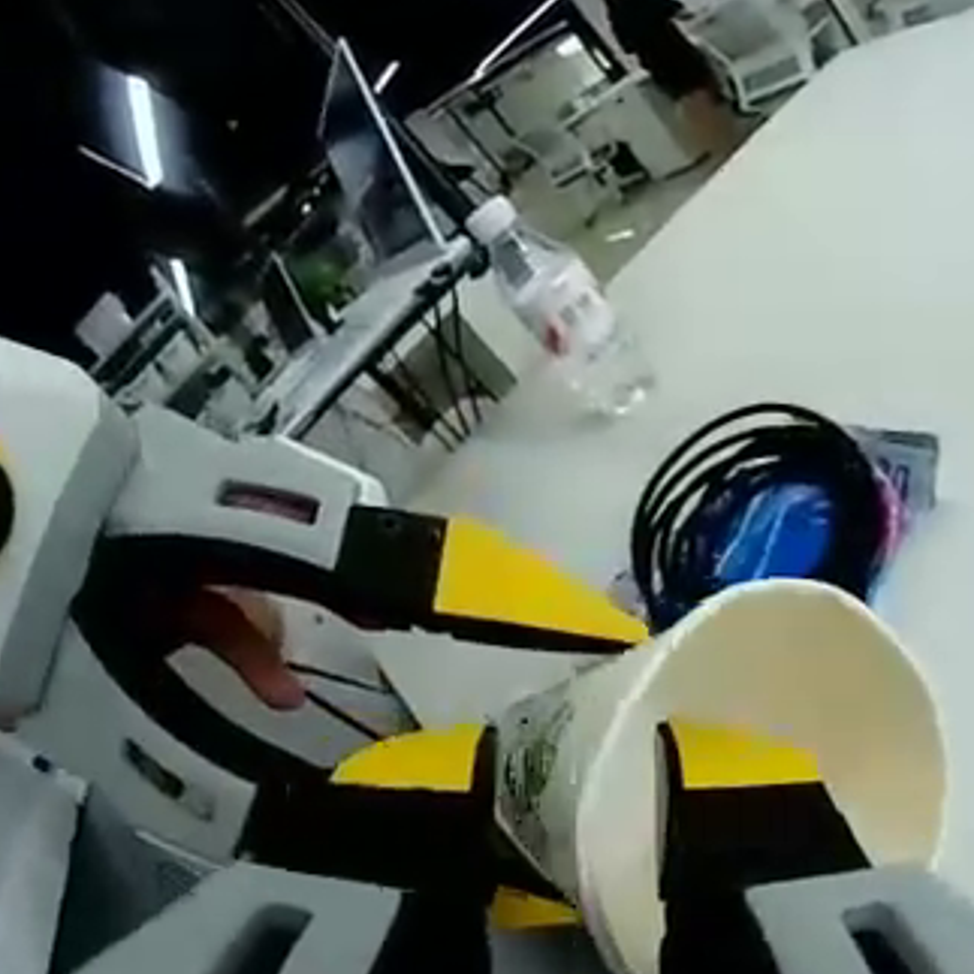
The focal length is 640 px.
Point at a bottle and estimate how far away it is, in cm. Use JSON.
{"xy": [550, 290], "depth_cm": 41.0}
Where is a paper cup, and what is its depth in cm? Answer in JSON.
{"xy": [872, 746], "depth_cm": 10.4}
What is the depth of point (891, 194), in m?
0.442
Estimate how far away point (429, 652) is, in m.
0.390
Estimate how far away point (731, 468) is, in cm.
28.2
